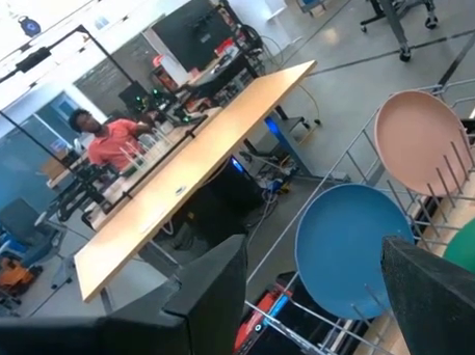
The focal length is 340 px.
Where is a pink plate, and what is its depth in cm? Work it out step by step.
Location: (419, 126)
Opposite edges: (383, 104), (462, 183)
Size in pixels = sqrt((462 - 383)^2 + (183 - 104)^2) = 112 px
Physical size: about 19.5 cm
Distance = focal length * physical size / size in pixels = 340 * 19.5 / 112 = 59.2 cm
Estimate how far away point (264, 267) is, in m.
2.173
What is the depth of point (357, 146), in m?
2.560
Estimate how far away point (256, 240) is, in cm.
244.8
